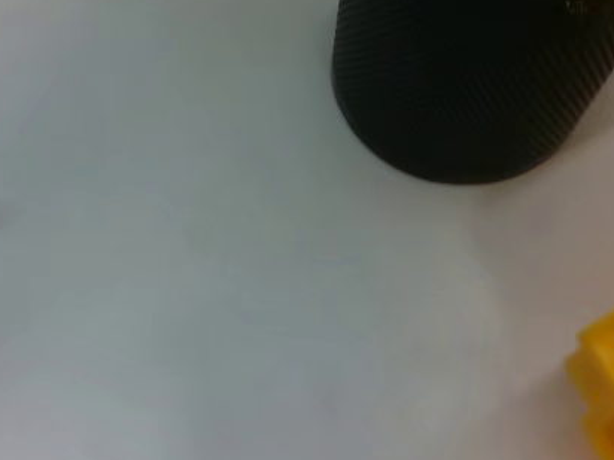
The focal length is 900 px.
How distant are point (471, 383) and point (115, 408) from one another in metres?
0.099

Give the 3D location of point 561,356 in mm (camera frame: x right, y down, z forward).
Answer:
(70, 35, 259)

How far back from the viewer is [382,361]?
0.842 ft

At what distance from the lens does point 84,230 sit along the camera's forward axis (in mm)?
267

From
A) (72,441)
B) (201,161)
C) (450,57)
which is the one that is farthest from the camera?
(201,161)

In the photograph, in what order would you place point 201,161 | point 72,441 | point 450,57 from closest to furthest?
point 450,57 → point 72,441 → point 201,161

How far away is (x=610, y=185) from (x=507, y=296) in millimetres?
48

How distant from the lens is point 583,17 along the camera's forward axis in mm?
195

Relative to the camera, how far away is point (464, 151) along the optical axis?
0.842 feet

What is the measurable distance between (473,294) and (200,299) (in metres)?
0.079

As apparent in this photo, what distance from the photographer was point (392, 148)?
268 mm

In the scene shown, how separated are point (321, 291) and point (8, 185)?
0.101m

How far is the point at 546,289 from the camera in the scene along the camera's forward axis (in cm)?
26.6

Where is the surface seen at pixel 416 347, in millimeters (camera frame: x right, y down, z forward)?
(31, 33, 258)

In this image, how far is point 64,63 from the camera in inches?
11.31

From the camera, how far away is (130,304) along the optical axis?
10.23 inches

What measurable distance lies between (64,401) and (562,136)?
0.162 m

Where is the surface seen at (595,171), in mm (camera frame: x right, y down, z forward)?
(87, -18, 279)

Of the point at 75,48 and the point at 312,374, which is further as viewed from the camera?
the point at 75,48

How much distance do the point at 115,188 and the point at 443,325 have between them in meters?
0.106

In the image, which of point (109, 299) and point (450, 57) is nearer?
point (450, 57)

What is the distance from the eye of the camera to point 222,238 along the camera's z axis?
0.879 ft
